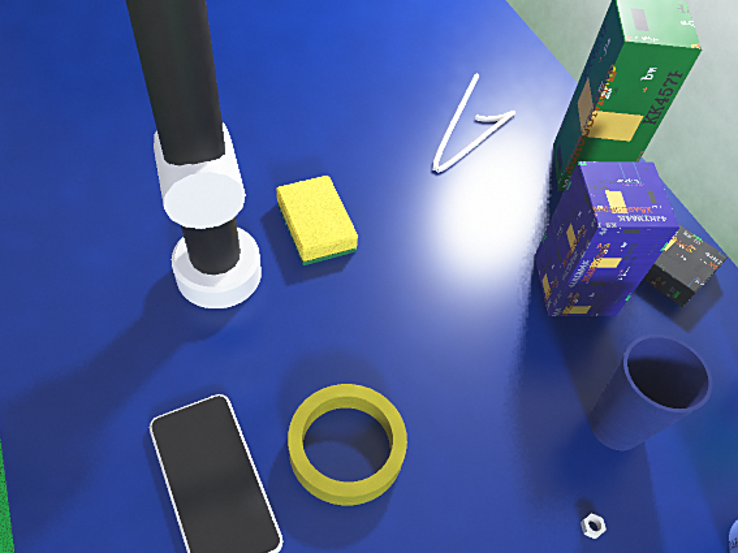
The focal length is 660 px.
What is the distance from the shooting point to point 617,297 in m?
0.637

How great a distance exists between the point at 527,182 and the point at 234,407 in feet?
1.376

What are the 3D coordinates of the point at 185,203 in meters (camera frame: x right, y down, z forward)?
(-0.144, -0.057, 0.518)

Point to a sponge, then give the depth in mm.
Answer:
(316, 220), 677 mm

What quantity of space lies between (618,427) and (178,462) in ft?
1.200

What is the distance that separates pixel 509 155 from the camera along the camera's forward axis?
79.1 cm

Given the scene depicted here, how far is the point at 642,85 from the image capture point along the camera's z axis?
25.30 inches

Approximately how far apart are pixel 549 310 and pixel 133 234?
0.431 meters

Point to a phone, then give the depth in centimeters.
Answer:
(215,488), 52.5 centimeters

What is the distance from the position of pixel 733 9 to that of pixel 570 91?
37.8 centimetres

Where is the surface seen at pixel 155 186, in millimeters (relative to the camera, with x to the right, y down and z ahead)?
(-234, -98, 722)

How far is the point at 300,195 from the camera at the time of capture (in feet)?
2.282

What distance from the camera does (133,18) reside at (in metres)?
0.414

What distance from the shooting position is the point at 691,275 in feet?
2.192

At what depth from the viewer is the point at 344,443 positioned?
22.24 inches

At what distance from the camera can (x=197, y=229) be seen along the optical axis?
564 millimetres

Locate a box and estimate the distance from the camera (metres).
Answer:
[603, 237], 0.560 metres
